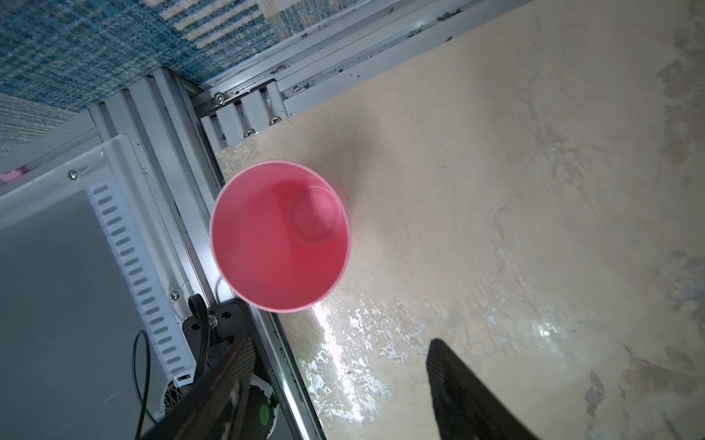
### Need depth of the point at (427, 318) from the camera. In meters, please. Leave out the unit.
0.233

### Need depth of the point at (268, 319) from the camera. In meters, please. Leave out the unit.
0.252

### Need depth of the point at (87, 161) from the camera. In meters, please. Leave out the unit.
0.252

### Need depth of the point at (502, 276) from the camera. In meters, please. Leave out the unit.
0.221

